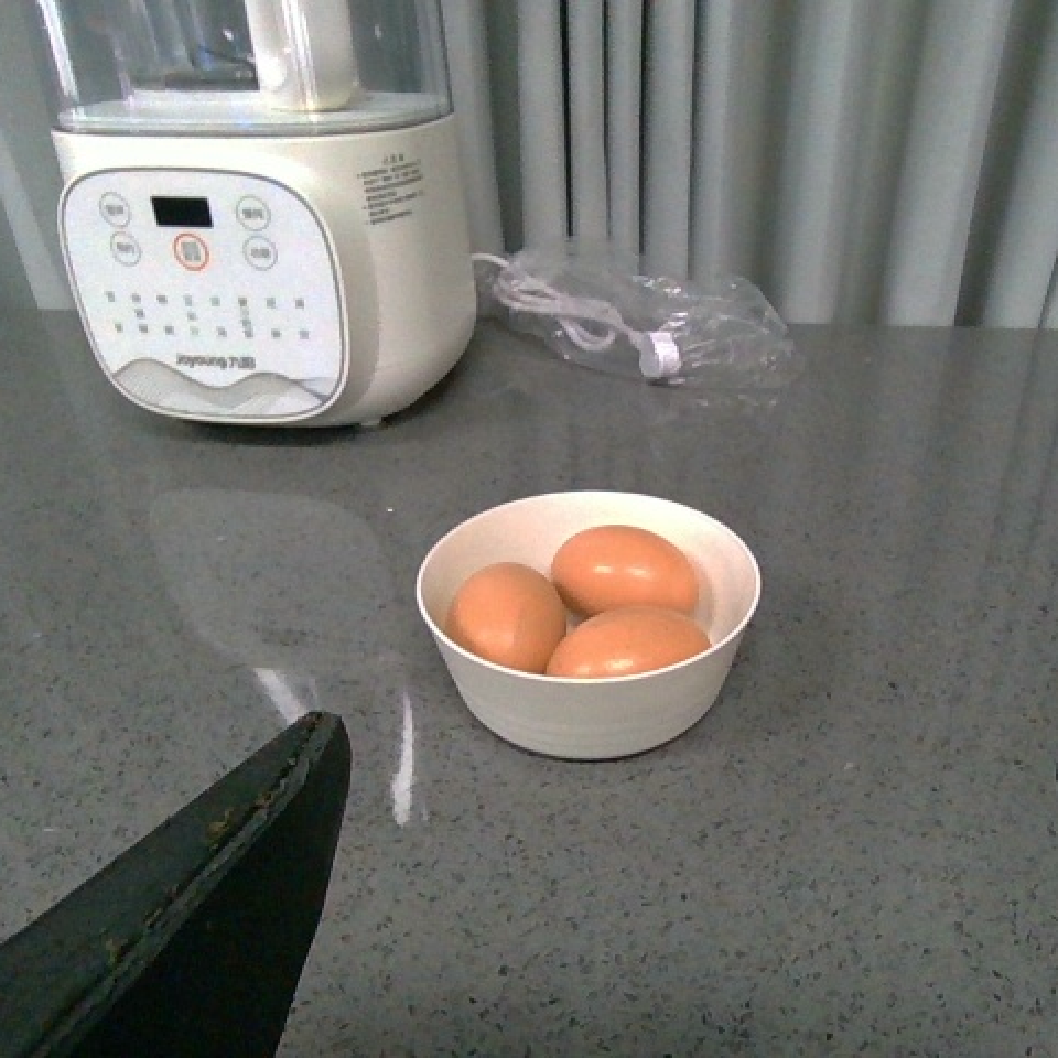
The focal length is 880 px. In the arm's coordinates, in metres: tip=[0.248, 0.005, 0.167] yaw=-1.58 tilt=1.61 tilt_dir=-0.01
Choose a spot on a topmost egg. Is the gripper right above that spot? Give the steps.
Topmost egg: pixel (620, 569)
Where the gripper would land: below the picture
Error right in the picture: about -0.010 m
Error up in the picture: about 0.206 m
Picture right, in the arm's axes = (cos(yaw), sin(yaw)) = (cos(-1.58), sin(-1.58)) = (-0.009, -1.000)
Picture up, in the arm's axes = (-sin(yaw), cos(yaw)) = (1.000, -0.009)
Move = error right * picture right + error up * picture up = -0.010 * (-0.009, -1.000) + 0.206 * (1.000, -0.009) = (0.206, 0.008) m
Target = tip + move = (0.248, 0.005) + (0.206, 0.008) = (0.454, 0.013) m
Length of the move = sqrt(0.206^2 + 0.008^2) = 0.206 m
Lined up (within 0.02 m)? 0.206 >= 0.02, so no
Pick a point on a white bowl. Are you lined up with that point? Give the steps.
White bowl: pixel (596, 710)
Where the gripper would land: below the picture
Error right in the picture: about -0.017 m
Error up in the picture: about 0.137 m
Picture right, in the arm's axes = (cos(yaw), sin(yaw)) = (cos(-1.58), sin(-1.58)) = (-0.009, -1.000)
Picture up, in the arm's axes = (-sin(yaw), cos(yaw)) = (1.000, -0.009)
Move = error right * picture right + error up * picture up = -0.017 * (-0.009, -1.000) + 0.137 * (1.000, -0.009) = (0.137, 0.016) m
Target = tip + move = (0.248, 0.005) + (0.137, 0.016) = (0.385, 0.021) m
Length of the move = sqrt(0.137^2 + 0.016^2) = 0.138 m
Lined up (within 0.02 m)? 0.138 >= 0.02, so no
